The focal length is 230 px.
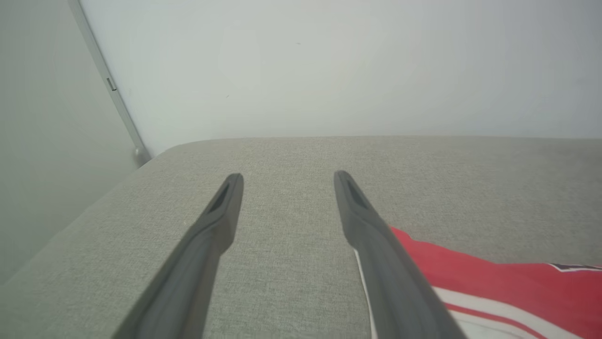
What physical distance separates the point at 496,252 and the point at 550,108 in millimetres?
585

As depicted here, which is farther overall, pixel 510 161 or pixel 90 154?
pixel 90 154

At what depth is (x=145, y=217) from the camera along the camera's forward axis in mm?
294

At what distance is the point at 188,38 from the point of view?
57.7cm

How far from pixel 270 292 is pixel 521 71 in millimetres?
696

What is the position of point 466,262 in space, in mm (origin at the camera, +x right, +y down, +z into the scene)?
(147, 90, 200)

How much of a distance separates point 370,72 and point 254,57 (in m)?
0.29

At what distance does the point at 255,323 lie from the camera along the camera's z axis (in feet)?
0.58

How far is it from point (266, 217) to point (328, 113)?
1.391 feet

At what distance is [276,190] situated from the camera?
0.31 m

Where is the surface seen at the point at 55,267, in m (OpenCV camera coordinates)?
(-0.279, 0.119, 0.241)

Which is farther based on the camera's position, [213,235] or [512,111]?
[512,111]

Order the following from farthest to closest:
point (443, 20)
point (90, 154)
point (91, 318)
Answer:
point (90, 154) → point (443, 20) → point (91, 318)

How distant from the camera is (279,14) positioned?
1.711 feet

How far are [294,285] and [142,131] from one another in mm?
798

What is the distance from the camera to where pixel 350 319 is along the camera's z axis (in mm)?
175

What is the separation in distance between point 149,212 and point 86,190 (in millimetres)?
481

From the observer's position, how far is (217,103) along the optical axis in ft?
2.17

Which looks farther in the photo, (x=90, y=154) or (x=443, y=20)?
(x=90, y=154)

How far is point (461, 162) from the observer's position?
337 mm

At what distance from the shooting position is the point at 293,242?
0.24 metres

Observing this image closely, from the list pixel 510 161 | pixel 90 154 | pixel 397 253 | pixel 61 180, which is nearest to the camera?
pixel 397 253

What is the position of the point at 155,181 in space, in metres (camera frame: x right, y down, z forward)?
(-0.240, 0.031, 0.373)
